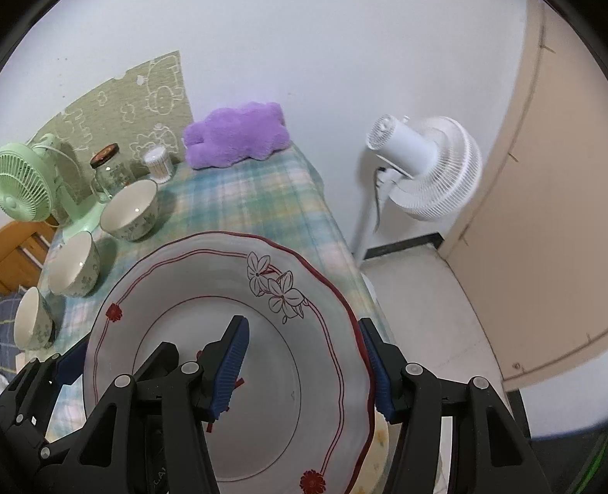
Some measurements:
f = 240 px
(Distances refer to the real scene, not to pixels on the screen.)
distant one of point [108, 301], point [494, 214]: Point [494, 214].
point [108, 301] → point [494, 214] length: 117.3 centimetres.
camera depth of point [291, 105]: 50.0 centimetres.
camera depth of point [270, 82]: 44.2 centimetres.
